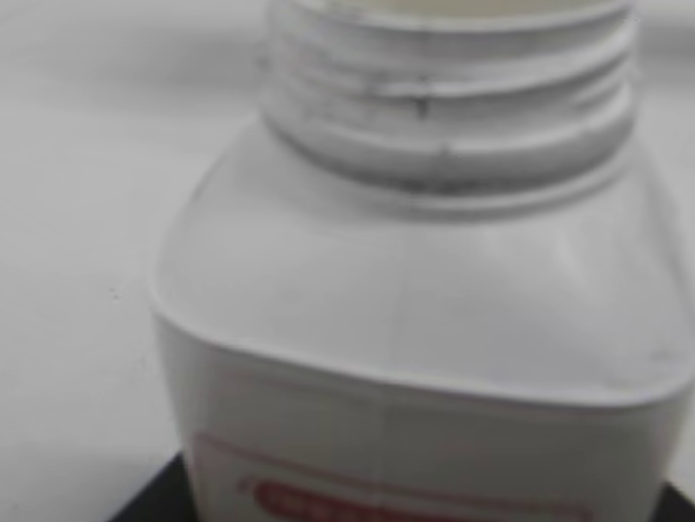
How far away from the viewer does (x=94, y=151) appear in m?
0.255

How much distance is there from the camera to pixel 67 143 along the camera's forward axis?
0.258m

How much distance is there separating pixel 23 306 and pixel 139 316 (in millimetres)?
28

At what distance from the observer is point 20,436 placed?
16.7 centimetres

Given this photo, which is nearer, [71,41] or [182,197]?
[182,197]

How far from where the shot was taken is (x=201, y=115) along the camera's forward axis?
277 millimetres

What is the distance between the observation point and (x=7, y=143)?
256mm

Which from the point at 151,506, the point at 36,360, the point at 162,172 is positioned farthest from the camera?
the point at 162,172

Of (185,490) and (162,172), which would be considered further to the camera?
(162,172)

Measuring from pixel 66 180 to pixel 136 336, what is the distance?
0.073 m

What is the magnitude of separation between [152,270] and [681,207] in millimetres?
158

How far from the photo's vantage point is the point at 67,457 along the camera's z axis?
0.163 meters

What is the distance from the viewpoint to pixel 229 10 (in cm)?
35.3

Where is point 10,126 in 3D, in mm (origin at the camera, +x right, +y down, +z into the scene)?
(-108, -43, 264)

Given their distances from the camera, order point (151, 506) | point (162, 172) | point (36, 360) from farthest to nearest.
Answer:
1. point (162, 172)
2. point (36, 360)
3. point (151, 506)

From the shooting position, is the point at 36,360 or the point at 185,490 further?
the point at 36,360

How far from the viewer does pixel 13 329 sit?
0.191 m

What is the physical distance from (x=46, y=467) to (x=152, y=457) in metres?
0.020

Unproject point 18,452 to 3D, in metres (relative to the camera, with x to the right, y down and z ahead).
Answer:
(-0.064, 0.037, 0.164)

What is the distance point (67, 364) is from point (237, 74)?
0.503ft

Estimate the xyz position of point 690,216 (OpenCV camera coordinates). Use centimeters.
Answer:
(10.4, -1.3, 24.0)

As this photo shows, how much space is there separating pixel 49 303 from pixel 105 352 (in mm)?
23

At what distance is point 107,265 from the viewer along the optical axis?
0.210 metres
